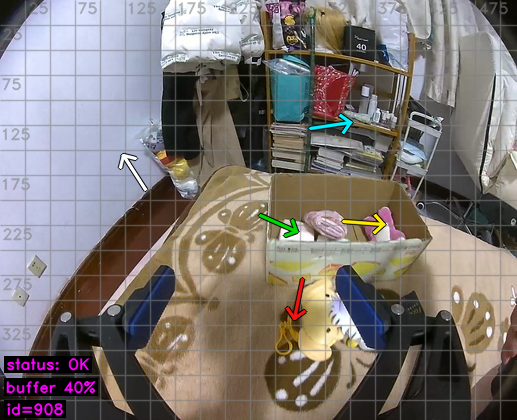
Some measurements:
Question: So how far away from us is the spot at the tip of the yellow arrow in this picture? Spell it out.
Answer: three hundred two millimetres

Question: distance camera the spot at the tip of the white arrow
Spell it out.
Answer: eight hundred thirty-five millimetres

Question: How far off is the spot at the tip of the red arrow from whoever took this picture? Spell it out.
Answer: two hundred twenty-three millimetres

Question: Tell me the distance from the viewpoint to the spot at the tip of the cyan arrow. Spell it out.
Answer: eight hundred seventeen millimetres

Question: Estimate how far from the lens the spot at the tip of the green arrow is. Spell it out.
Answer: two hundred ninety-eight millimetres

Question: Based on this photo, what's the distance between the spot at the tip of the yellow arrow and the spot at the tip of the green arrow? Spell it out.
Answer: one hundred sixty-six millimetres

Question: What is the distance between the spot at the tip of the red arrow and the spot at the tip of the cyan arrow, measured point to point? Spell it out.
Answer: nine hundred thirteen millimetres

